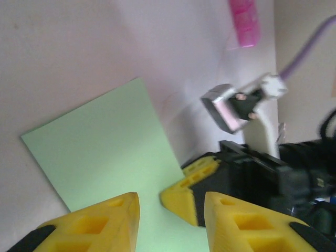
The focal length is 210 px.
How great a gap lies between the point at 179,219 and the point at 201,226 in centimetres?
6.7

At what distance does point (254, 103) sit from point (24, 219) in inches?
7.11

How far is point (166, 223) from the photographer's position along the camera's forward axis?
20.8 cm

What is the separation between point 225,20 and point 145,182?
0.801ft

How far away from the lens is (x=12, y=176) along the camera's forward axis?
0.11 meters

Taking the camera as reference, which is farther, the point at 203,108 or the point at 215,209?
the point at 203,108

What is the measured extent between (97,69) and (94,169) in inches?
2.88

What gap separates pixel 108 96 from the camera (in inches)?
6.14

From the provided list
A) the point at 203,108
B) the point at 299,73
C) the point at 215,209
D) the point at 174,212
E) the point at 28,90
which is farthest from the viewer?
the point at 299,73

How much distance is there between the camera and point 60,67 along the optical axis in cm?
12.8

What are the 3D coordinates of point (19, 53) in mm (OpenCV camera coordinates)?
(-81, -39, 111)

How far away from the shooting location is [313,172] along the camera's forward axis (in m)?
0.18

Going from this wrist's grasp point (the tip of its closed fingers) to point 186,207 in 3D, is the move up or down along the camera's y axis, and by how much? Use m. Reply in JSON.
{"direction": "down", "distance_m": 0.035}

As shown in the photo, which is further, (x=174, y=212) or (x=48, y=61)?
(x=174, y=212)

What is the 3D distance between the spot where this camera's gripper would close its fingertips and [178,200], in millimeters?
94

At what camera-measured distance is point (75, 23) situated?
0.436 ft

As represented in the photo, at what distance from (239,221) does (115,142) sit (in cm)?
11.7

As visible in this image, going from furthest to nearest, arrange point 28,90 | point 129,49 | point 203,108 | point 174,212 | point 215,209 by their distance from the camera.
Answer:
point 203,108, point 174,212, point 129,49, point 28,90, point 215,209

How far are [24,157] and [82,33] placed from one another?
0.09m

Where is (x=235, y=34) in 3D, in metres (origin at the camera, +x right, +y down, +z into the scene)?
(0.103, -0.140, 0.316)

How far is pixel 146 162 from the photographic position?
0.19m

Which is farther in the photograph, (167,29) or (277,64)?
(277,64)

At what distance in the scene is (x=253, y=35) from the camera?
1.031 feet

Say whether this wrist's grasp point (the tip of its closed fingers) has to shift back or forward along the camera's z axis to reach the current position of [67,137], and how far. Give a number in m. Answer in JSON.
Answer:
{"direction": "forward", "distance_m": 0.042}

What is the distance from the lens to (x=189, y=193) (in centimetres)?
17.3

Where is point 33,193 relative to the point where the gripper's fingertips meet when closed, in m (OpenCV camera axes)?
(-0.082, 0.006, 0.029)

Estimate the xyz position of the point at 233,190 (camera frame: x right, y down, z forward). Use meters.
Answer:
(0.057, 0.056, 0.179)
